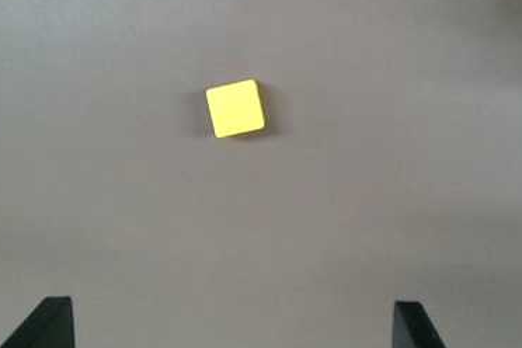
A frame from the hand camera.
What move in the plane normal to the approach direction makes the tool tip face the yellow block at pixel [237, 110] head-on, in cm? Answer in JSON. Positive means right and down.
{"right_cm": -2.2, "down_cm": -2.3}
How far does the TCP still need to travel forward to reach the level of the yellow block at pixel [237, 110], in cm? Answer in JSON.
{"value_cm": 38.1}
